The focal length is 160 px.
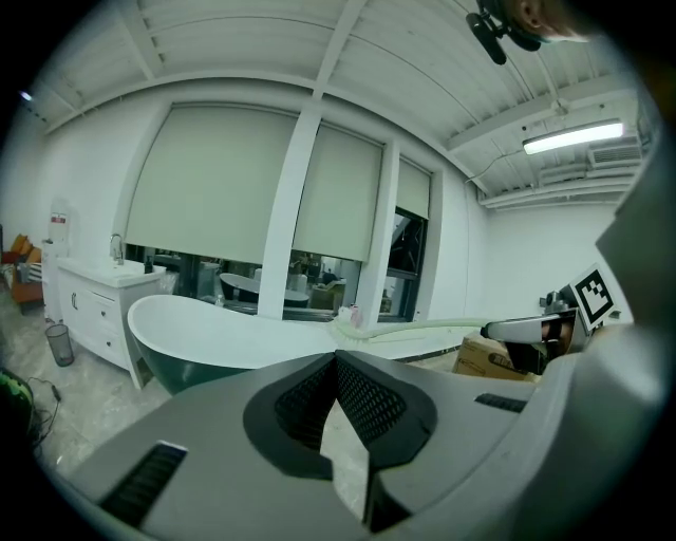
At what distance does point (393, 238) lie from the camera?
1.874 metres

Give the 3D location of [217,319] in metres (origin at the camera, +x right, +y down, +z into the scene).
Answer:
(-0.898, 0.368, 0.993)

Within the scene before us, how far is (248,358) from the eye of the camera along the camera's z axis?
3.416ft

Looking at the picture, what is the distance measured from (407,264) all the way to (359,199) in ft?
3.477

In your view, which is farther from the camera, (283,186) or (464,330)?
(464,330)

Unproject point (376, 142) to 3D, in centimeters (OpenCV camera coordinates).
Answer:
(44.9, -148.8, 152.6)

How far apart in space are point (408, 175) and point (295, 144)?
4.533 ft

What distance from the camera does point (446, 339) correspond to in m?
1.926

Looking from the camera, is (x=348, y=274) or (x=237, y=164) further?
(x=348, y=274)

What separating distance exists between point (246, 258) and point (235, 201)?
508mm

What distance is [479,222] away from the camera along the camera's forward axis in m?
2.051

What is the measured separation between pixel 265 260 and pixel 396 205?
150.1 cm

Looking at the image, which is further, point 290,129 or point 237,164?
point 290,129

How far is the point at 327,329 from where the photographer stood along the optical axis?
1497mm

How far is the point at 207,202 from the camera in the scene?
1085 mm

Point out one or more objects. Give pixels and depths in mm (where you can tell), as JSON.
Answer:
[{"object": "brush", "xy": [431, 323]}, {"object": "bathtub", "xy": [223, 333], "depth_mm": 995}]

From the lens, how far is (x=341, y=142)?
142.3 cm

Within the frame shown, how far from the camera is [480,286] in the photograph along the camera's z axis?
2148 millimetres
